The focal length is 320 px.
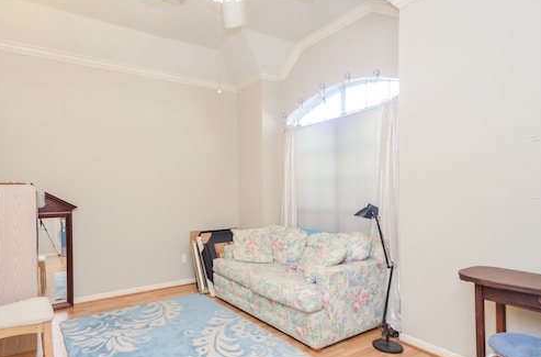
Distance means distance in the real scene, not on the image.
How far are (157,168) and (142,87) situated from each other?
1074mm

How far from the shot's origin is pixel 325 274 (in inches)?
105

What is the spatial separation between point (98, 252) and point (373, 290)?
310 centimetres

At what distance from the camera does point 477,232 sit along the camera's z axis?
7.74 feet

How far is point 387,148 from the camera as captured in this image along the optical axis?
305 cm

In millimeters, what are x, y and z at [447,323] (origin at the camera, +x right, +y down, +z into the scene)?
(1311, 1090, 2509)

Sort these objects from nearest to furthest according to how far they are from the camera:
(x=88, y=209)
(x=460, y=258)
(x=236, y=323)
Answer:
(x=460, y=258) → (x=236, y=323) → (x=88, y=209)

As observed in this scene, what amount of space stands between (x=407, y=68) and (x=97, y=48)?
3360 mm

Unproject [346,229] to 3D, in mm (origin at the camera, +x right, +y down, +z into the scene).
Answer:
(824, 565, 3651)

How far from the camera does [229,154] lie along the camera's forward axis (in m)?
4.92

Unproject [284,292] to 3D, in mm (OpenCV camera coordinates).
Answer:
(114, 983, 2757)

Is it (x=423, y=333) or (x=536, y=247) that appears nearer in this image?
(x=536, y=247)

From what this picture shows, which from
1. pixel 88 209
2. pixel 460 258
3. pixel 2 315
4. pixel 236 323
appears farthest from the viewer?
pixel 88 209

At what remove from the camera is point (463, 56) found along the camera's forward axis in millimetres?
2468

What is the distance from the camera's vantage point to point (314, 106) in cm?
425

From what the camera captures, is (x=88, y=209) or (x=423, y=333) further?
(x=88, y=209)

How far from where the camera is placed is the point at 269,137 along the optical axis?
454 centimetres

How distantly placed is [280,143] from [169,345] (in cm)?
292

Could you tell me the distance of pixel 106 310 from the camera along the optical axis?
3341 millimetres

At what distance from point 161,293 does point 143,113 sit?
2340 millimetres

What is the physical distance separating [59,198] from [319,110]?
129 inches

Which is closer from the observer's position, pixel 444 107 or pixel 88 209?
pixel 444 107

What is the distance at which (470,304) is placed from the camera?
2.38m
